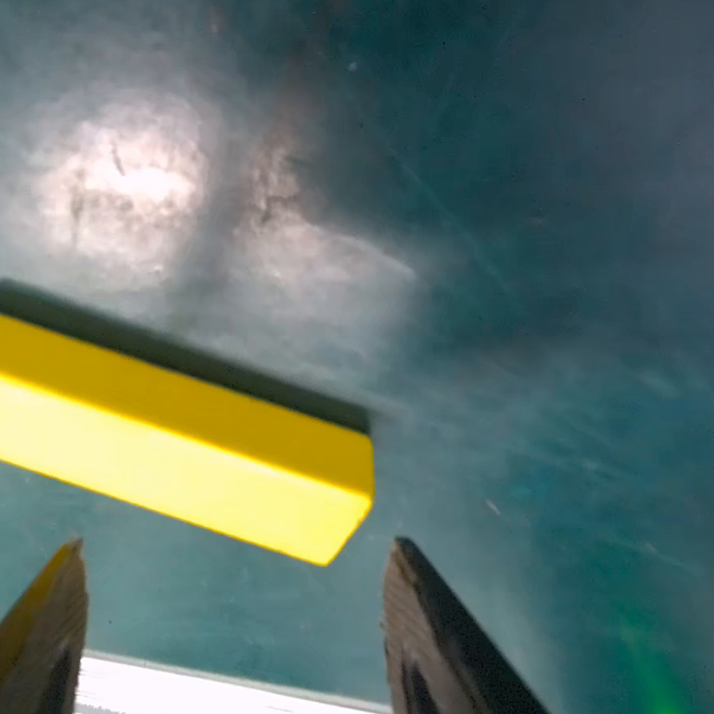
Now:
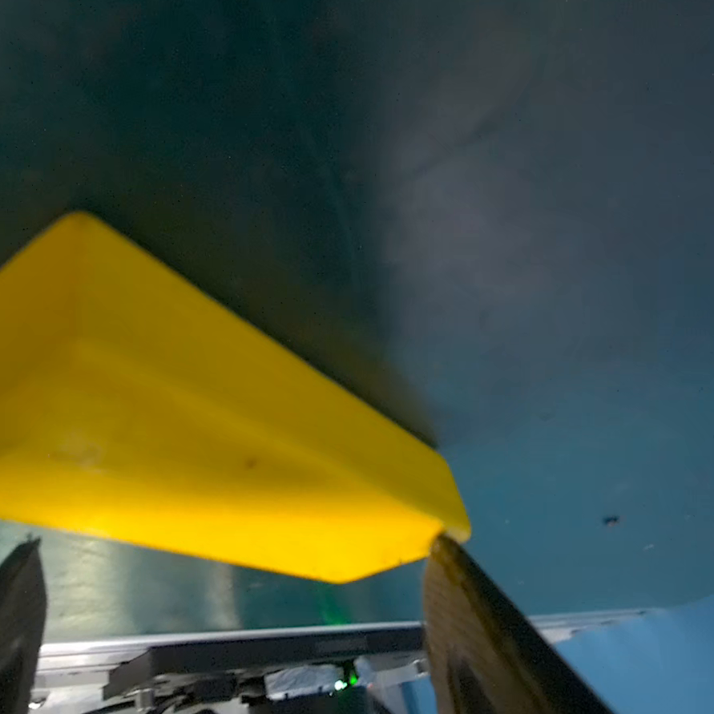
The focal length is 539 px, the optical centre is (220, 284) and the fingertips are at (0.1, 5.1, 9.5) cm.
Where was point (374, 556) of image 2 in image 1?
[330, 533]
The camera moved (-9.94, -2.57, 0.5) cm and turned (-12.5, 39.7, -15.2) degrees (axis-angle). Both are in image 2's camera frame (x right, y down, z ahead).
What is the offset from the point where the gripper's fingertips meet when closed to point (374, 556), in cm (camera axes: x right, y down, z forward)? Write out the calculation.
Match in image 1: (330, 533)
Lens distortion: small
With the camera's turn undone = (330, 533) rotated by (12.5, -39.7, 15.2) degrees = (-122, 391)
Shift in x = -122 − 374 = -496 px
Pixels from centre = -122 − 220 = -342 px
Depth = (focal length × move right − pixels from centre × move ahead) / shift = (539 × (-9.94) − (-342) × 0.5) / (-496) = (-5357.66 − (-171)) / (-496) = -5186.66 / (-496) = 10.5 cm
Right of the camera ≈ 3.0 cm
Down from the camera ≈ 4.9 cm
Offset = (right, down, depth) − fingertips = (3.0, 4.9, 10.5) − (0.1, 5.1, 9.5) = (2.9, -0.2, 1.0) cm
If I closed now, would that point be between the fingertips? maybe
